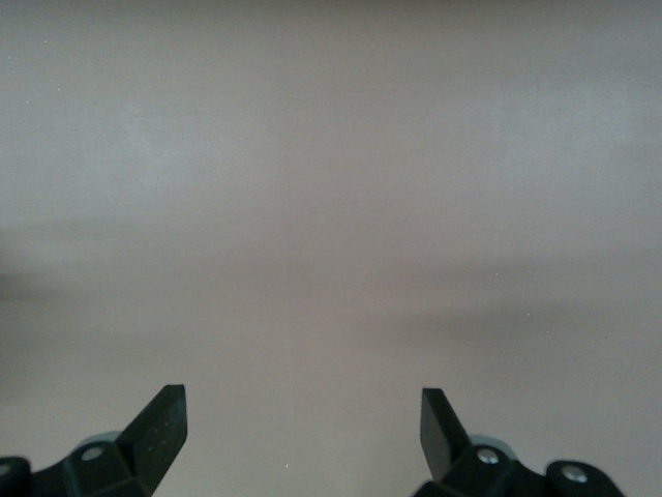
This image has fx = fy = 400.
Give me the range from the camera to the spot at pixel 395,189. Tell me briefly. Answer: Its depth is about 21.6 inches.
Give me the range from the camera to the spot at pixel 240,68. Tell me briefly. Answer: Its depth is about 20.5 inches.
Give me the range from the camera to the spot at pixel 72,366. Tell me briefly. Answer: Its depth is about 22.6 inches.
